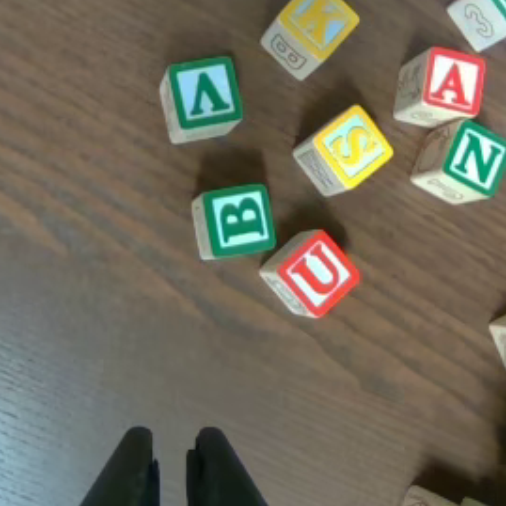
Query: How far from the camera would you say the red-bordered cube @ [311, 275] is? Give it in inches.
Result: It's 11.0 in away.
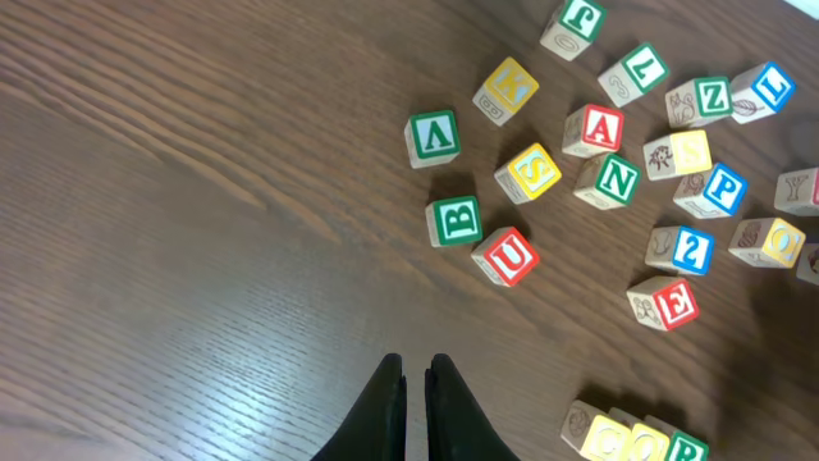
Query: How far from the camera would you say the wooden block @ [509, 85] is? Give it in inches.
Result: It's 11.4 in away.
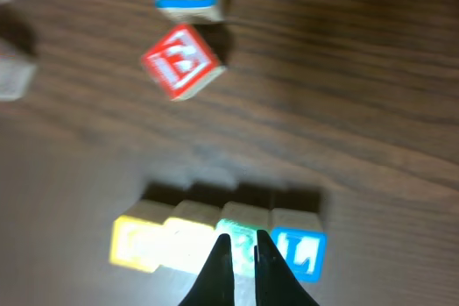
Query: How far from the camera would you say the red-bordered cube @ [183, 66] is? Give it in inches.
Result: It's 5.9 in away.
